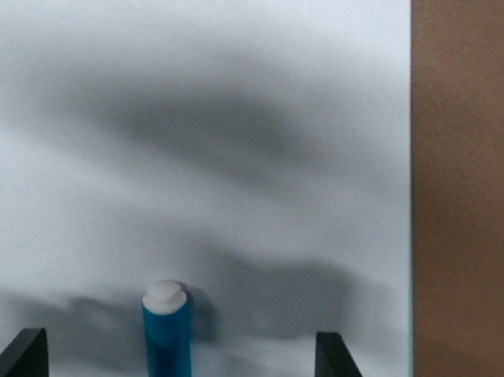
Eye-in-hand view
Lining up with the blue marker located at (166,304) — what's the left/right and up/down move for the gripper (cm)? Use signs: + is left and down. (+0.7, -1.3)
